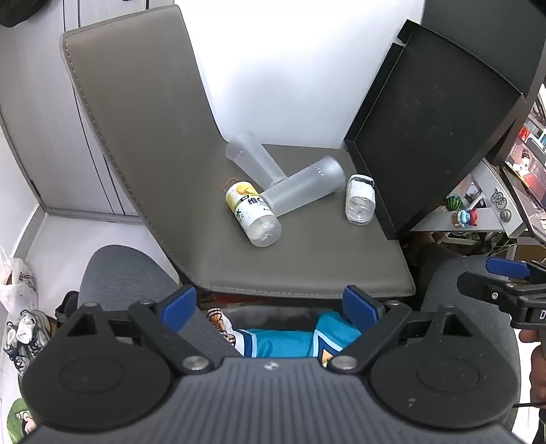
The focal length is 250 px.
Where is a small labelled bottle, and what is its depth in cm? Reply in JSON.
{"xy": [253, 213], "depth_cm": 44.0}
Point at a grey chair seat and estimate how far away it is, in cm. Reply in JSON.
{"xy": [133, 71], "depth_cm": 23.8}
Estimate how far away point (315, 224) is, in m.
0.51
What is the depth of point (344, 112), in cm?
62.2
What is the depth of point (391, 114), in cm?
52.7
